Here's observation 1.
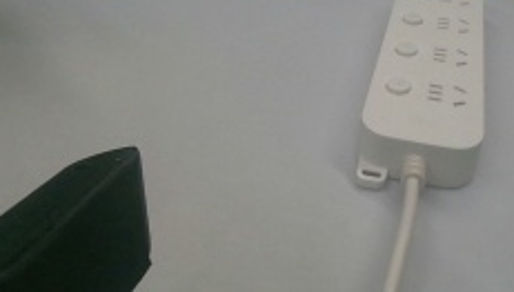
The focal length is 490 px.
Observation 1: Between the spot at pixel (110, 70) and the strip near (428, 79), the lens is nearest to the strip near (428, 79).
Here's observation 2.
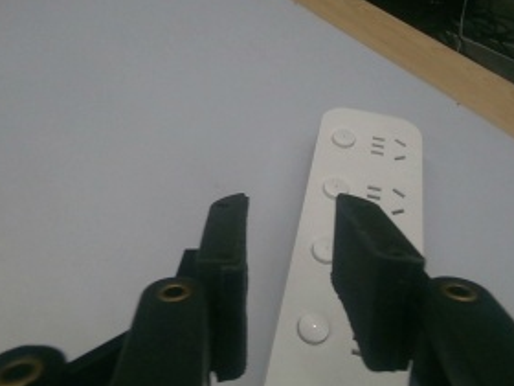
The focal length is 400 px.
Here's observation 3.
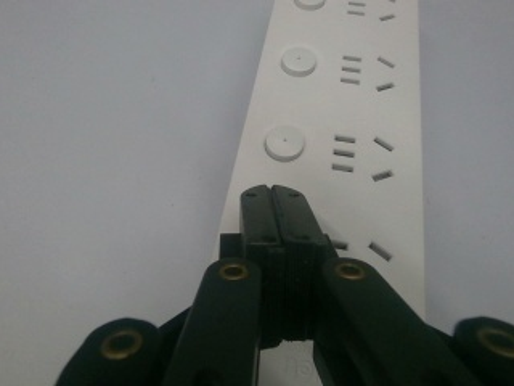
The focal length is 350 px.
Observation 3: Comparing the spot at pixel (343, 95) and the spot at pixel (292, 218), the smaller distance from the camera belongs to the spot at pixel (292, 218).
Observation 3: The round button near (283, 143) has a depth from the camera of 131 millimetres.
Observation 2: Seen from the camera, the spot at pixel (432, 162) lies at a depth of 299 millimetres.
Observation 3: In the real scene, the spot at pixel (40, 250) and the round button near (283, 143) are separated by 111 millimetres, point to point.
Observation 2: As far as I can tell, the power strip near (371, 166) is 249 millimetres from the camera.
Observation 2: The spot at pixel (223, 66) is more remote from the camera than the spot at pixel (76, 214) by 105 millimetres.
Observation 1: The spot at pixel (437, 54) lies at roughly 303 millimetres from the camera.
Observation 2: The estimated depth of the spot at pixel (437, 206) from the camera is 274 millimetres.
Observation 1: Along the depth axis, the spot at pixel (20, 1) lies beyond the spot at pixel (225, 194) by 173 millimetres.
